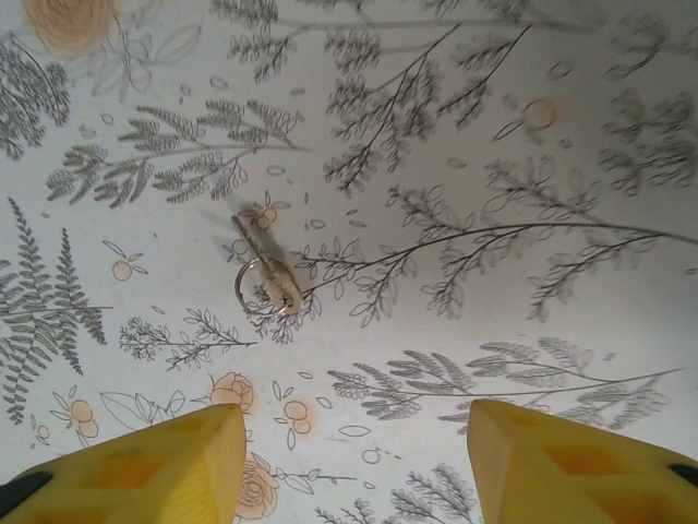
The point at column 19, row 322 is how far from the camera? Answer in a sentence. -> It's about 18.2 cm away.
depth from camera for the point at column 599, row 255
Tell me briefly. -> About 13.0 cm.
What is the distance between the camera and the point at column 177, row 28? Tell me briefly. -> 14.9 cm from the camera.
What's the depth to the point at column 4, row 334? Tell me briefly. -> About 18.4 cm from the camera.
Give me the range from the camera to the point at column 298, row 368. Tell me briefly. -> About 15.7 cm from the camera.
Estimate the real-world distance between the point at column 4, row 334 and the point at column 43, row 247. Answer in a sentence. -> I get 4.6 cm.
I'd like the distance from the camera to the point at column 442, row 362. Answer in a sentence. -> It's 14.5 cm away.
